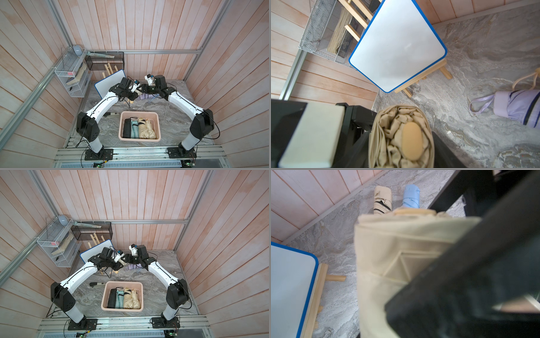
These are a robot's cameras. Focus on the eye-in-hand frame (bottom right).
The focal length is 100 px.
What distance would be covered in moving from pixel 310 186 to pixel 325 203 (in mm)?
63

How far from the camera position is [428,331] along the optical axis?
0.041m

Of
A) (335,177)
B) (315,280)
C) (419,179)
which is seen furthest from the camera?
(419,179)

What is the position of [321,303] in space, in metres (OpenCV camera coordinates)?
(-0.235, 0.130, 0.266)

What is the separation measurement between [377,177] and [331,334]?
0.533 meters

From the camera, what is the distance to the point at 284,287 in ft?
0.533

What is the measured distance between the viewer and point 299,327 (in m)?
0.174

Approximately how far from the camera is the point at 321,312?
0.845 ft

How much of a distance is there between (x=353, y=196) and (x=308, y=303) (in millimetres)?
357

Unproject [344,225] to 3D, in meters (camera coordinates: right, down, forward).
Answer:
(-0.210, -0.091, 0.341)

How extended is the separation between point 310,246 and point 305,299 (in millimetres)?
191

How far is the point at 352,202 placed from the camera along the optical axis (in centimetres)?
37.2

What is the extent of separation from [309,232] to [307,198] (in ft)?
0.314

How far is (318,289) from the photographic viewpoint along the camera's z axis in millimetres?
201

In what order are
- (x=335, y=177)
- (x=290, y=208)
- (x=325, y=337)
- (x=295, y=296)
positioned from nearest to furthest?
(x=295, y=296)
(x=325, y=337)
(x=290, y=208)
(x=335, y=177)

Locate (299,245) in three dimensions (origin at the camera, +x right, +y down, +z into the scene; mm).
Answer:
(-334, -26, 305)

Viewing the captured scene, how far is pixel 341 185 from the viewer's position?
35.6cm

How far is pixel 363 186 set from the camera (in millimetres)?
404

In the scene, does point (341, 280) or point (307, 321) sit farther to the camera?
point (341, 280)

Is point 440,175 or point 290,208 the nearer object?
point 290,208

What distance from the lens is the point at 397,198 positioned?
0.400 meters

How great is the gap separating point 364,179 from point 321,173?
0.156 m

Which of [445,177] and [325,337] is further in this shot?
[445,177]
